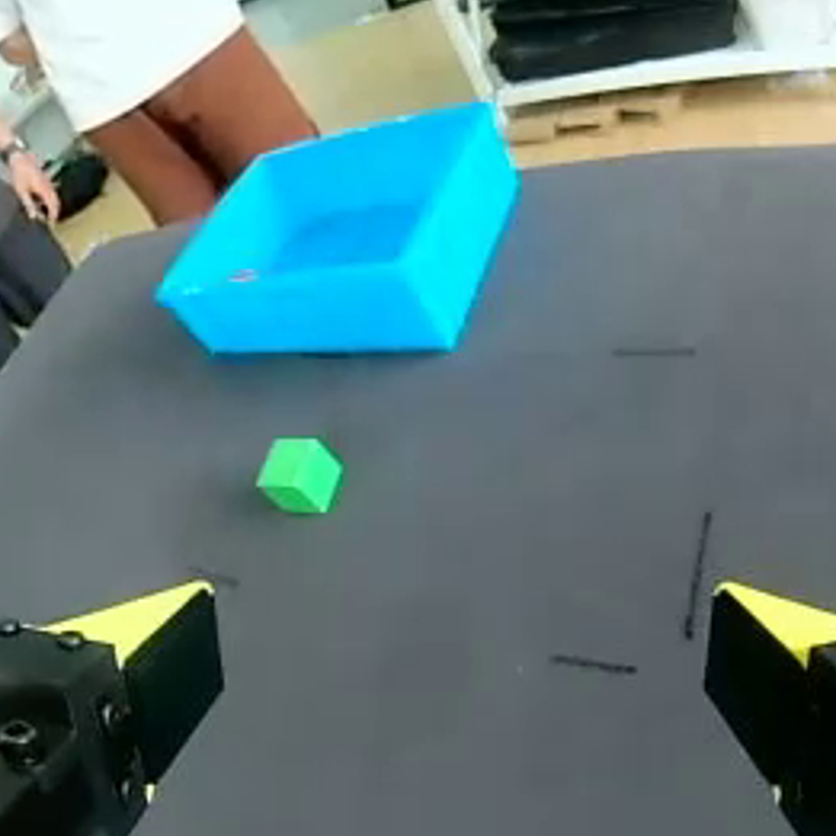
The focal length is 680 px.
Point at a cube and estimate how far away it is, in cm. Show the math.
Position in the image: (299, 472)
Edge pixels: (268, 458), (337, 492)
Apparent span = sqrt((337 - 268)**2 + (492 - 458)**2) = 77 px
Physical span ~ 4.3 cm
Distance = focal length * physical span / apparent span = 680 * 4.3 / 77 = 38.0 cm
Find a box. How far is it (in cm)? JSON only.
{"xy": [312, 309], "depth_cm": 40.5}
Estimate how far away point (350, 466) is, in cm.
37.7
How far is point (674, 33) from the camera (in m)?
1.627
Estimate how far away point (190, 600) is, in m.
0.094
